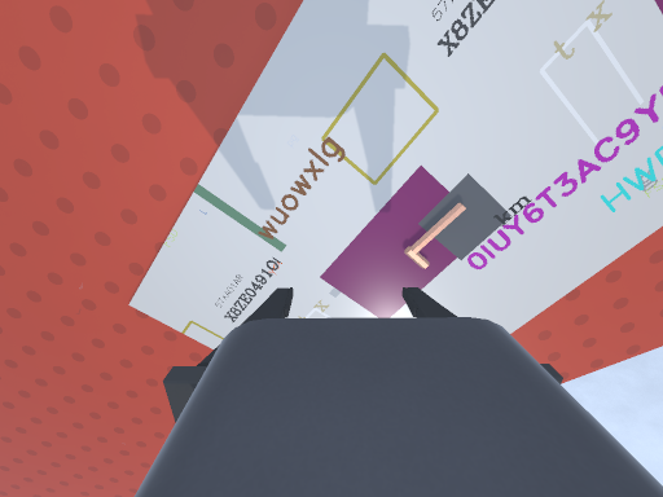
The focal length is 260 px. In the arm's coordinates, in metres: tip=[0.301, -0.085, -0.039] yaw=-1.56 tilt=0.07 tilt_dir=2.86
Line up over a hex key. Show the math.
Hex key: at (430, 234)
Going straight down, the gripper lands at: (345, 261)
Error right in the picture ≈ 0.048 m
Error up in the picture ≈ 0.020 m
Picture right, in the arm's axes = (cos(yaw), sin(yaw)) = (cos(-1.56), sin(-1.56)) = (0.011, -1.000)
Picture up, in the arm's axes = (-sin(yaw), cos(yaw)) = (1.000, 0.011)
Move = error right × picture right + error up × picture up = 0.048 × (0.011, -1.000) + 0.020 × (1.000, 0.011) = (0.021, -0.048) m
New position = tip + move = (0.301, -0.085) + (0.021, -0.048) = (0.322, -0.133) m
Length of the move = √(0.021² + (-0.048)²) = 0.052 m
Already lined up (within 0.02 m)? 0.052 ≥ 0.02, so no
